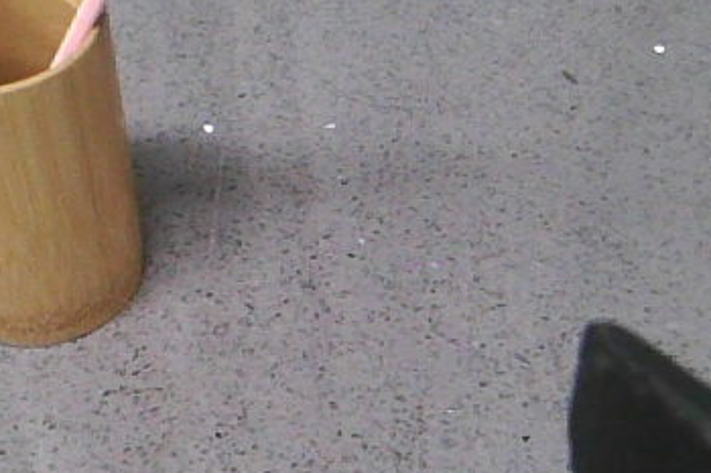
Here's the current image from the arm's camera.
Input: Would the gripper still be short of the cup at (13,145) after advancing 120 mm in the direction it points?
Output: Yes.
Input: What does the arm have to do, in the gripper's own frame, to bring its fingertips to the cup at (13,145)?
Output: 76 mm to the left, 40 mm down and 189 mm forward.
